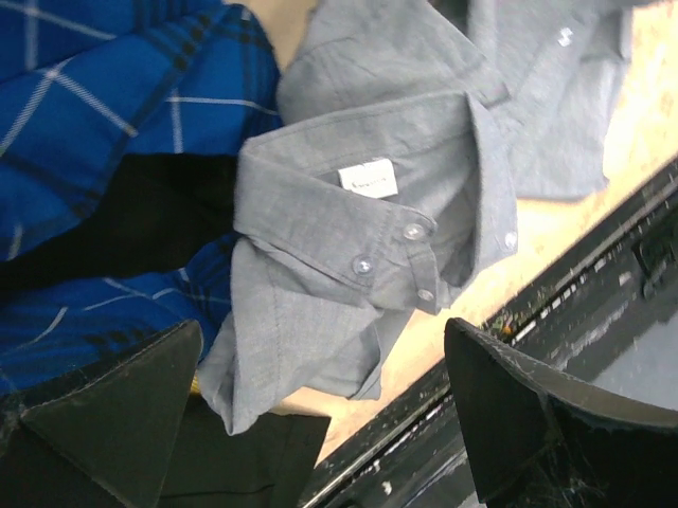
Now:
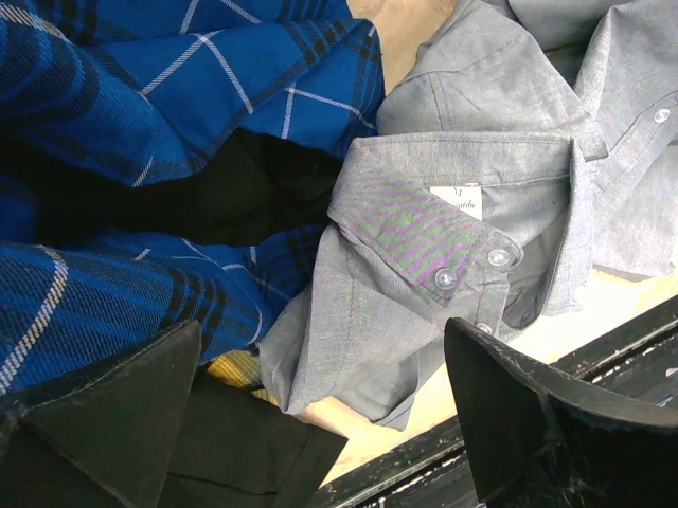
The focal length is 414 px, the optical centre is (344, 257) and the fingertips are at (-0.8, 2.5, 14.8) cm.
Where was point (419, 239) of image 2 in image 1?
[330, 233]
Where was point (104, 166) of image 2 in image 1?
out of view
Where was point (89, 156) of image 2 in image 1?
out of view
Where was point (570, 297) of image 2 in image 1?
[501, 246]
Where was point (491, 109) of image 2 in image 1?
[386, 72]
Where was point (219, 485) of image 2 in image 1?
[213, 493]
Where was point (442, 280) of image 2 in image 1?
[361, 268]
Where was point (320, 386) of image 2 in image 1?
[262, 400]
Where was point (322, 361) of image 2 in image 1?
[257, 376]
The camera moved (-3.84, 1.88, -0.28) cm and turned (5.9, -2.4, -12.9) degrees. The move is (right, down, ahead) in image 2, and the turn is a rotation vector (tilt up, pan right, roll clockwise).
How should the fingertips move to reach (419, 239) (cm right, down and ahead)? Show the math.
In image 1: (330, 233)
Lens distortion: small
With the camera's turn undone = (330, 233) rotated by (-5.9, 2.4, 12.9) degrees = (348, 275)
Disparity in x = 348 - 419 = -71 px
Pixels from centre = 348 - 344 = 4 px
Depth = (focal length × move right - pixels from centre × move ahead) / disparity = (414 × (-3.84) - 4 × (-0.28)) / (-71) = (-1589.76 - (-1.12)) / (-71) = -1588.64 / (-71) = 22.4 cm
Right of the camera = (x - centre x) × depth / focal length = (419 - 344) × 22.4 / 414 = 4.1 cm
Down from the camera = (y - centre y) × depth / focal length = (239 - 257) × 22.4 / 414 = -1.0 cm
Offset = (right, down, depth) - fingertips = (4.1, -1.0, 22.4) - (-0.8, 2.5, 14.8) = (4.9, -3.5, 7.6) cm
Would the fingertips close on that exact spot? no
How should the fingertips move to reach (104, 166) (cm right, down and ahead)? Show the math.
In image 1: out of view, so can't triangulate
Estimated depth ≈ 16.1 cm
Right of the camera ≈ -9.5 cm
Down from the camera ≈ -3.6 cm
Offset = (right, down, depth) - fingertips = (-9.5, -3.6, 16.1) - (-0.8, 2.5, 14.8) = (-8.7, -6.1, 1.3) cm
Would the fingertips close on that exact spot? no
